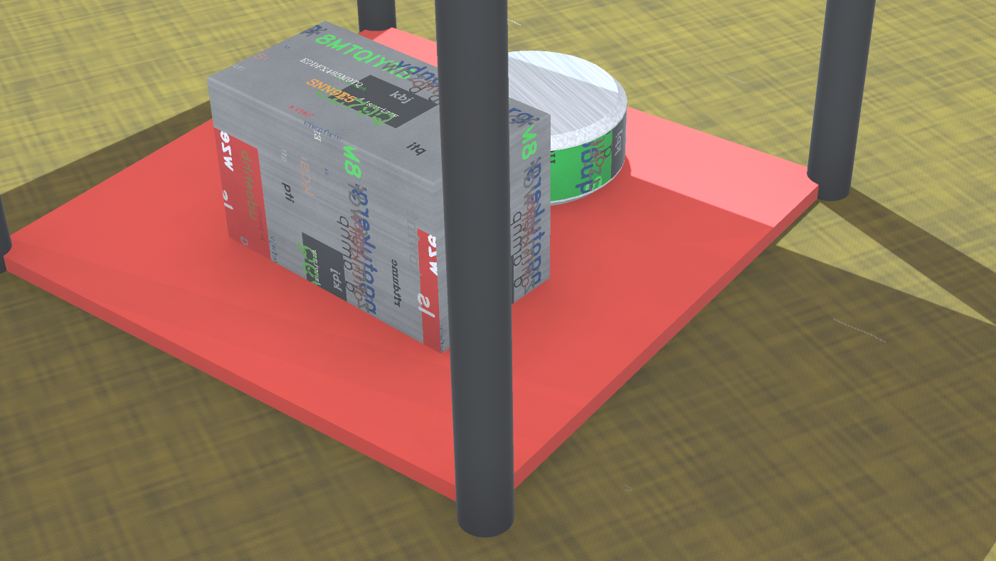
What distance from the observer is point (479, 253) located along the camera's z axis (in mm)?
464

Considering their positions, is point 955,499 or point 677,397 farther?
point 677,397

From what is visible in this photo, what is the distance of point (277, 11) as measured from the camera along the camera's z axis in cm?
85.6

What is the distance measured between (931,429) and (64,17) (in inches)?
20.45

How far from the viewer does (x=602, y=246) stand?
656 millimetres

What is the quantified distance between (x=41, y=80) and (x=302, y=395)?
30.2 centimetres

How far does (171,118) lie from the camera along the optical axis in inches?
30.05

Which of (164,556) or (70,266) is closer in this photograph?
(164,556)

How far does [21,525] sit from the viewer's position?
540 mm

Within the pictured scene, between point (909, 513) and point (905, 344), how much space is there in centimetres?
9.4

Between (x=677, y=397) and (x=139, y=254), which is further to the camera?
(x=139, y=254)

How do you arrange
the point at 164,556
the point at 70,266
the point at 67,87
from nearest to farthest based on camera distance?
1. the point at 164,556
2. the point at 70,266
3. the point at 67,87

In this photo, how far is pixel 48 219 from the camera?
2.229ft

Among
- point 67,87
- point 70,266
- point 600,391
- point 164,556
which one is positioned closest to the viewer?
point 164,556

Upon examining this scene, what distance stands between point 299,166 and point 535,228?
94 mm

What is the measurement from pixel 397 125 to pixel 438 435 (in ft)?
0.381

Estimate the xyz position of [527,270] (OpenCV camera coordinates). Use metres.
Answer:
(0.012, -0.004, 0.623)

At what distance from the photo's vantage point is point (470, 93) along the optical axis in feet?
1.419

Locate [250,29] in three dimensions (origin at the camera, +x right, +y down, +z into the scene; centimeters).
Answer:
(-13.1, -13.3, 83.8)

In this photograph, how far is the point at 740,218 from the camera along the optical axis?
2.203ft

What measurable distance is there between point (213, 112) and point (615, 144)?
0.565 feet

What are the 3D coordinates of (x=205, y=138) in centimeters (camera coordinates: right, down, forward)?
(-13.5, -6.6, 73.3)

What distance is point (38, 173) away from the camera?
72.4 cm
